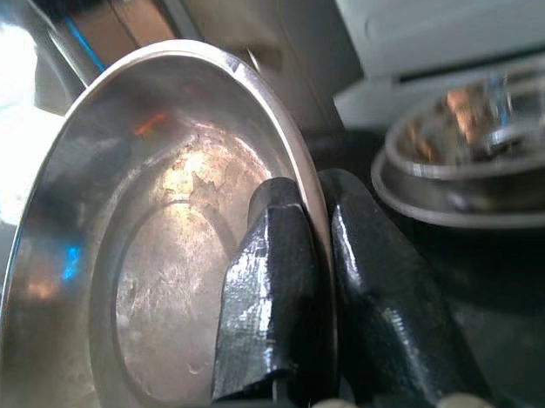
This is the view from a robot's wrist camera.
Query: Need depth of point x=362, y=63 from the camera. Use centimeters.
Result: 46.6 cm.
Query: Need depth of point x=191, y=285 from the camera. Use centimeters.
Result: 14.6 cm.
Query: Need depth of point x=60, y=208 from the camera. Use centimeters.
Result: 18.8 cm.
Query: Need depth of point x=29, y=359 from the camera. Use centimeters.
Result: 17.5 cm.
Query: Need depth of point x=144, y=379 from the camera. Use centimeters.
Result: 15.5 cm.
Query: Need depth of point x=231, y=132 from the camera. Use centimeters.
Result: 13.7 cm.
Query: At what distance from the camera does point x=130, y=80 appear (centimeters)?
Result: 14.3 cm.
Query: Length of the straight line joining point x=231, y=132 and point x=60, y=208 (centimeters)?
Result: 11.6 cm.
